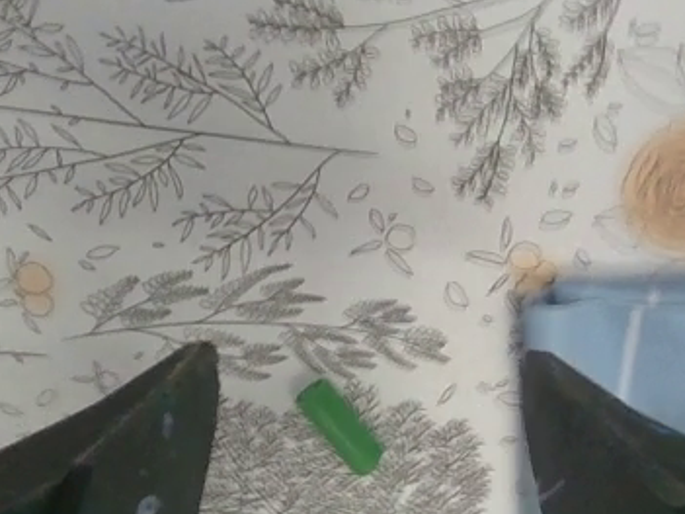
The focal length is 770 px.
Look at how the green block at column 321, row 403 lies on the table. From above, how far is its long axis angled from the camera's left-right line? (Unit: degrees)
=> 50
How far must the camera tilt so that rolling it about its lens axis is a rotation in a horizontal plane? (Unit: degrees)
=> 15
